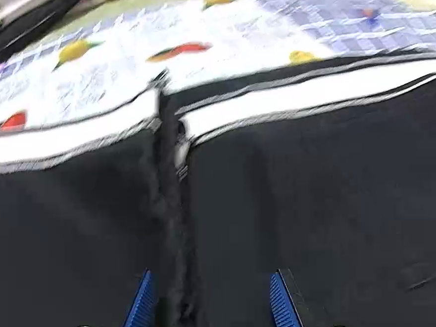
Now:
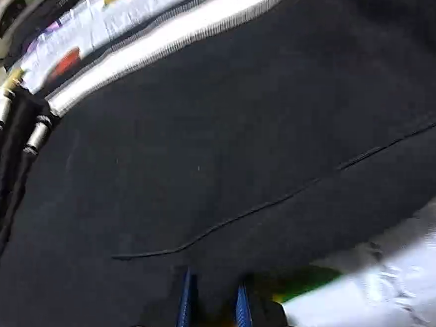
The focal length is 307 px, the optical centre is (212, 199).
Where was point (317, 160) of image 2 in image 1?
hidden
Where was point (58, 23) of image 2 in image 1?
[6, 65]
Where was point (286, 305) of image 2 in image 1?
out of view
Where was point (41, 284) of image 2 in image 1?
out of view
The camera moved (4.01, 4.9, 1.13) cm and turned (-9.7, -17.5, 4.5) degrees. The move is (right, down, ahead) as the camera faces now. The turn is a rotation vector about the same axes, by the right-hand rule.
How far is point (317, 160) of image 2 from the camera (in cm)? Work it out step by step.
Same point in image 1: hidden, so can't triangulate
Estimated depth ≈ 12.6 cm
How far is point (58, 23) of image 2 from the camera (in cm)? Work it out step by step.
Same point in image 1: (6, 65)
Lens distortion: too large to triangulate
Estimated depth ≈ 50.6 cm
